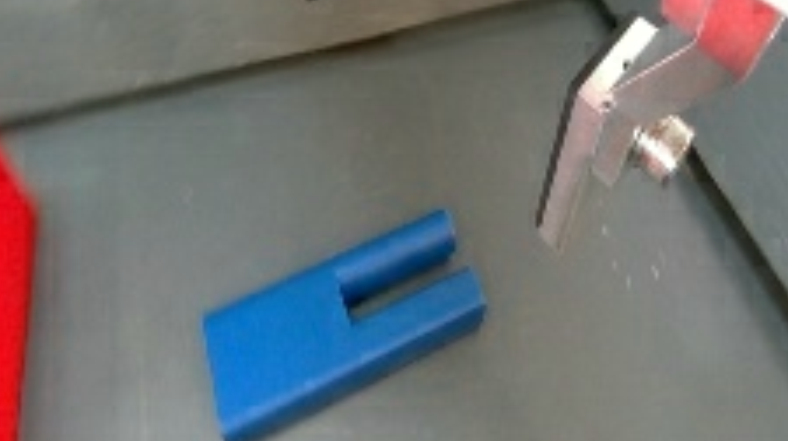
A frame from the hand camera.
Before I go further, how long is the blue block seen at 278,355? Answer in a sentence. Lengthwise, the blue block seen at 278,355 comes in at around 9.6 cm.
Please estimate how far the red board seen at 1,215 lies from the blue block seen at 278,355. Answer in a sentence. The real-world distance between the red board seen at 1,215 and the blue block seen at 278,355 is approximately 11.3 cm.
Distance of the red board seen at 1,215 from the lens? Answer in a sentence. The picture puts the red board seen at 1,215 at a depth of 20.3 cm.
